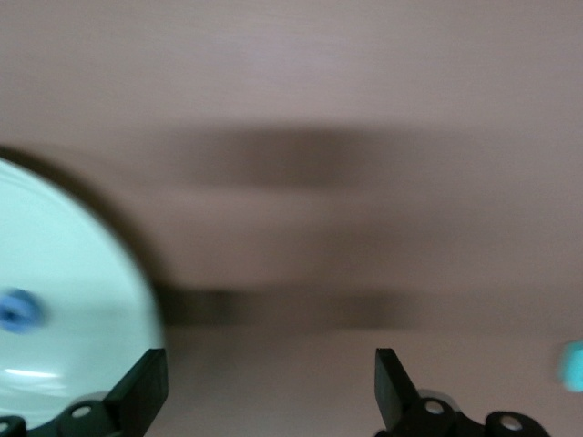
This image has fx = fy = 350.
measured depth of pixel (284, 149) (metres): 0.176
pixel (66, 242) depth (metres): 0.184
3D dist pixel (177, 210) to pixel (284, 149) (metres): 0.065
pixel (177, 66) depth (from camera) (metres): 0.163
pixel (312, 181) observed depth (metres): 0.181
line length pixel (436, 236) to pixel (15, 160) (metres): 0.222
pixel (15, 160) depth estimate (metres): 0.176
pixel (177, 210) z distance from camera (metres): 0.185
